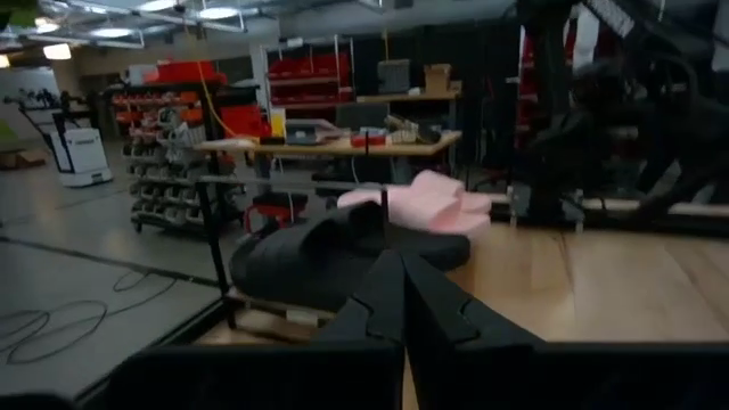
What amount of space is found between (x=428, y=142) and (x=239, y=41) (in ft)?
12.280

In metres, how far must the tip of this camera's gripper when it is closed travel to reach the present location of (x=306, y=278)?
0.280

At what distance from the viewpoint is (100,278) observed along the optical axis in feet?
8.330

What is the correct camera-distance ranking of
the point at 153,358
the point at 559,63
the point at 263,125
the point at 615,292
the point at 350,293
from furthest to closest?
the point at 263,125
the point at 559,63
the point at 615,292
the point at 350,293
the point at 153,358

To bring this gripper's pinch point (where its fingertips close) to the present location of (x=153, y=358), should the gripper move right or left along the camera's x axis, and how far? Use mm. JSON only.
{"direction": "left", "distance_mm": 31}

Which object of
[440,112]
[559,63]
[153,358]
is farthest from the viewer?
[440,112]

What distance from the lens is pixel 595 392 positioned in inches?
1.40

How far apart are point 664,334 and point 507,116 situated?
374.4 centimetres

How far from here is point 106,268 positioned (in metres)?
2.677

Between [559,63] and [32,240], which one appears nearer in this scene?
[559,63]

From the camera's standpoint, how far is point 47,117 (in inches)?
179.62

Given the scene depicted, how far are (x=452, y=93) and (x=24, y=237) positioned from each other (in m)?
4.341

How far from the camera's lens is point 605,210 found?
0.675 metres

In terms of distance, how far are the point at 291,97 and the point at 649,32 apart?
4648 mm

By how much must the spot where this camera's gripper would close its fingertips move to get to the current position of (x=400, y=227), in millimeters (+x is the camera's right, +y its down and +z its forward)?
(36, 7, 398)

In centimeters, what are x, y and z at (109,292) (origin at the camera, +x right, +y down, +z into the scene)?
(-164.4, 53.9, 233.5)

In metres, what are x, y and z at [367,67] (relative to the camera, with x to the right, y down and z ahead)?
(0.006, -1.609, 4.223)

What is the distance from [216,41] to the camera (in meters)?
4.857

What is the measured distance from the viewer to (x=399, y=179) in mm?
2833

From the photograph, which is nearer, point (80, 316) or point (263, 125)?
point (80, 316)

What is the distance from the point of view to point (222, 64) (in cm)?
492.5

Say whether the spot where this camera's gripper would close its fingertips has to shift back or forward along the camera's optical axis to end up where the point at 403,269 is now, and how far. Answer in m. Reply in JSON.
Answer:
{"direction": "back", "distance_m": 0.019}

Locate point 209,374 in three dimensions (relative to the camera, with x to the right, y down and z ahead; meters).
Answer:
(-0.015, 0.016, 0.035)

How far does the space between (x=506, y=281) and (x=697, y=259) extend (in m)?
0.291

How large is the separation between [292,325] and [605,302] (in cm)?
37.8

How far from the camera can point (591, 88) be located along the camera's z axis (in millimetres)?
458

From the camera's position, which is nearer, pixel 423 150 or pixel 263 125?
pixel 423 150
